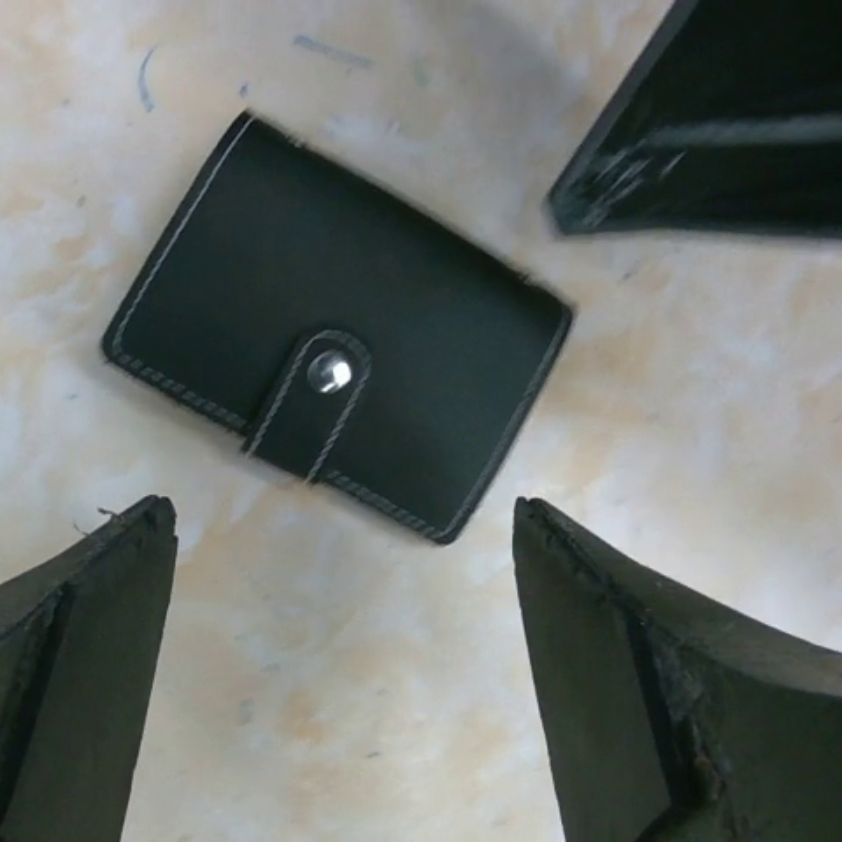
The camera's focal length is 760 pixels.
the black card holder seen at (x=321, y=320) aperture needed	103 mm
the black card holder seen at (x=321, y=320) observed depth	192 mm
